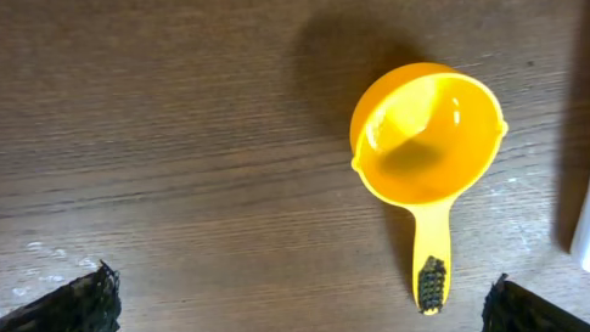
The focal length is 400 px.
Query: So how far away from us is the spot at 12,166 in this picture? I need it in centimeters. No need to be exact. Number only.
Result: 19
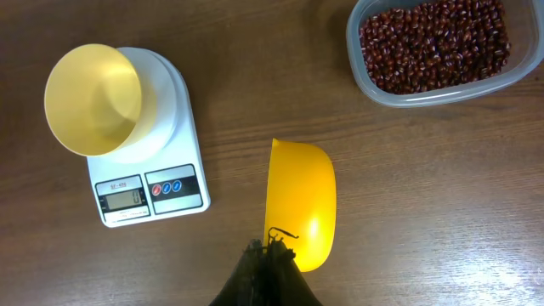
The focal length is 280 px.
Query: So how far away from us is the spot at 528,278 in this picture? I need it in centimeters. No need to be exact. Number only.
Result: 30
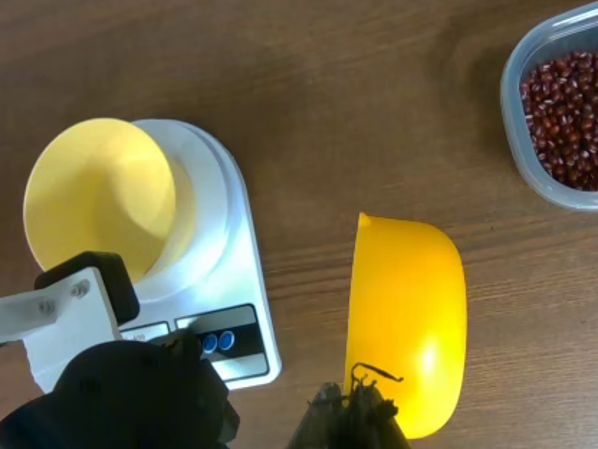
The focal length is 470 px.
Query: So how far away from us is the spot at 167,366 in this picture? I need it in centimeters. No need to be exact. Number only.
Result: 18
